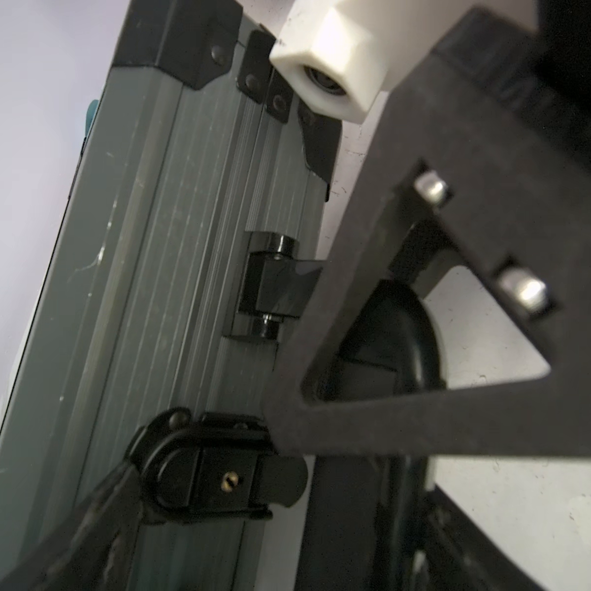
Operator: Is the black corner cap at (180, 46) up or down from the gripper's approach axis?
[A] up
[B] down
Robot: [A]
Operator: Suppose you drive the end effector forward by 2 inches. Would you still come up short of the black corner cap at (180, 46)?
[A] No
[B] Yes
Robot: [B]
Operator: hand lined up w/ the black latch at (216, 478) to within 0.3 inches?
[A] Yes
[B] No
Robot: [B]
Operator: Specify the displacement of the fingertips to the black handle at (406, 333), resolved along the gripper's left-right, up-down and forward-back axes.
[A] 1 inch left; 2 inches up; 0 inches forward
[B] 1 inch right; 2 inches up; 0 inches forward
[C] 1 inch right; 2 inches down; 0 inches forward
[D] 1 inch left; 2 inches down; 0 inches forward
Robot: [B]
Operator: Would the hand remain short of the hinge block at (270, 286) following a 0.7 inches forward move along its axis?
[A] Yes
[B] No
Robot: [A]
